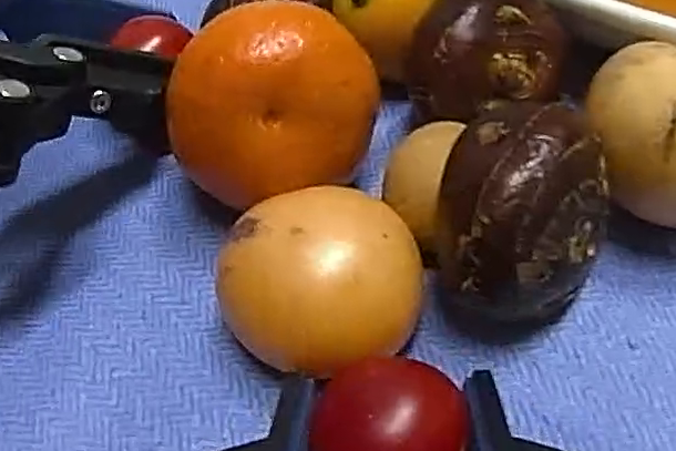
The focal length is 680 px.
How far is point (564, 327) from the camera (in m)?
0.138
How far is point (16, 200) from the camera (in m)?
0.167
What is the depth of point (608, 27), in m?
0.155
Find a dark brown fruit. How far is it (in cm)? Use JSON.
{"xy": [521, 194], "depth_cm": 11.6}
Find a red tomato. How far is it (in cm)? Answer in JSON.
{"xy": [392, 424], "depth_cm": 10.5}
